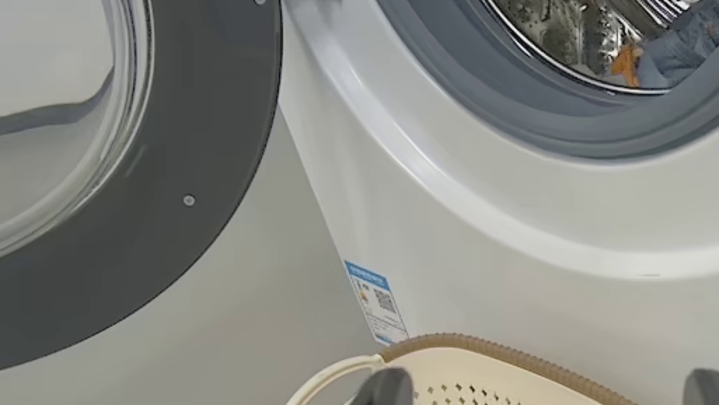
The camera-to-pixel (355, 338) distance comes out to 75.8 centimeters.
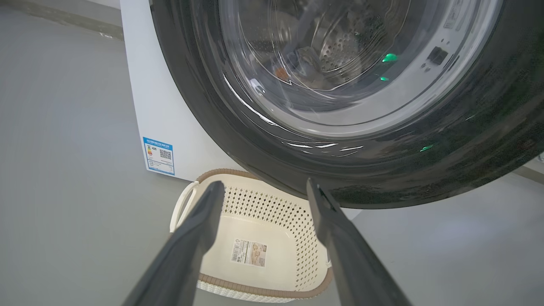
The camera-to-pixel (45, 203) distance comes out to 38.7 centimeters.
